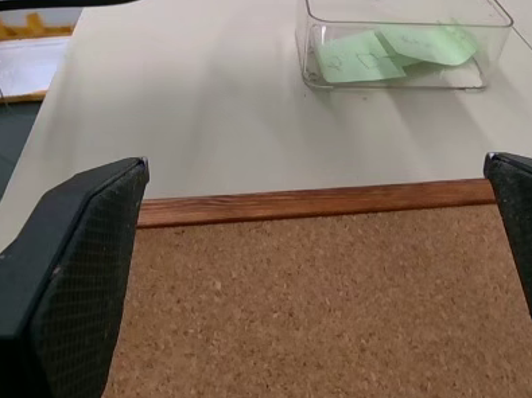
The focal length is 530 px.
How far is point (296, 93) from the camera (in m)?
0.378
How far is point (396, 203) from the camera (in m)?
0.286
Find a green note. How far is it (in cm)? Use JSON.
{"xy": [447, 45], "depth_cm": 41.8}
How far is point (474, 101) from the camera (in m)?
0.385
